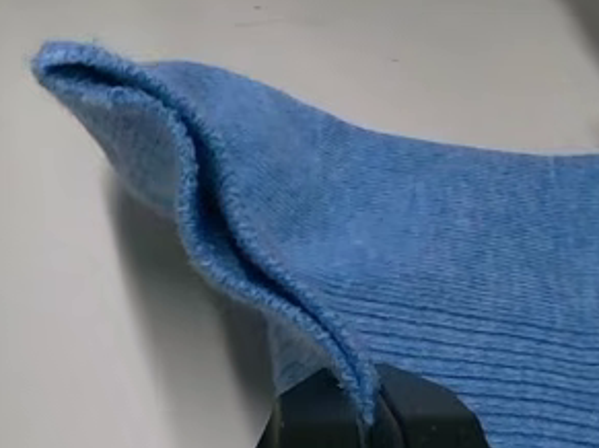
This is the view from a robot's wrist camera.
farthest of the spot at <85, 325> and the spot at <188, 196> = The spot at <85, 325>.
measured depth of the spot at <486, 325> = 13.4 cm.
the spot at <410, 319> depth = 13.3 cm.
depth to the spot at <15, 368> = 13.0 cm.
spatial distance the spot at <15, 368> to the spot at <85, 325> = 1.3 cm.
camera range to the spot at <130, 253> = 14.4 cm.
